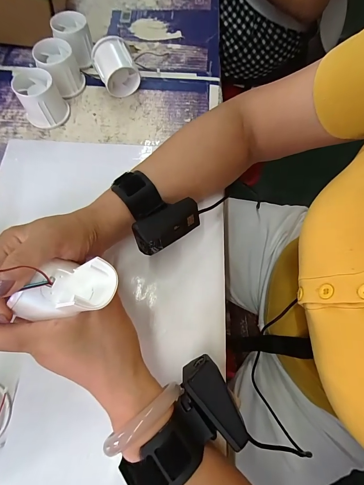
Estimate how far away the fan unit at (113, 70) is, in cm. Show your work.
Edges: (101, 38), (129, 95)
True size ≈ 9.2 cm
Apparent size = √((129 − 101)² + (95 − 38)²) = 64 px
Focal length ≈ 260 px
Distance from the camera = focal length × true size / apparent size = 260 × 9.2 / 64 = 37.4 cm
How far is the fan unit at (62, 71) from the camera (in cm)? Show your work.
Edges: (44, 38), (72, 97)
True size ≈ 9.4 cm
Apparent size = √((72 − 44)² + (97 − 38)²) = 65 px
Distance from the camera = focal length × true size / apparent size = 260 × 9.4 / 65 = 37.6 cm
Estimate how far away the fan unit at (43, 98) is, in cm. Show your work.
Edges: (20, 68), (56, 127)
True size ≈ 9.4 cm
Apparent size = √((56 − 20)² + (127 − 68)²) = 69 px
Distance from the camera = focal length × true size / apparent size = 260 × 9.4 / 69 = 35.4 cm
